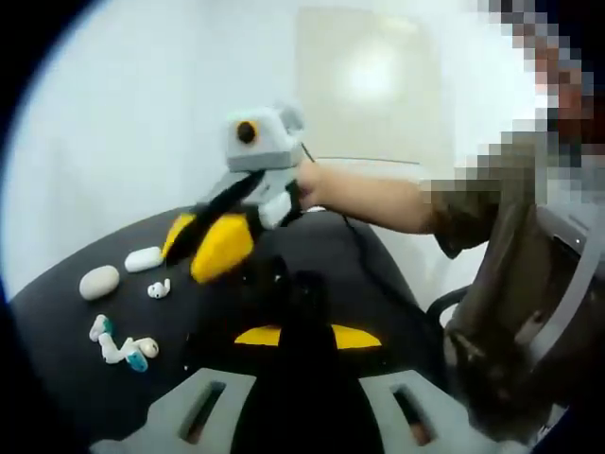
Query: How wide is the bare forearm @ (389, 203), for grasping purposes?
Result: 64mm
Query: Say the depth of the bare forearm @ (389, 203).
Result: 260mm
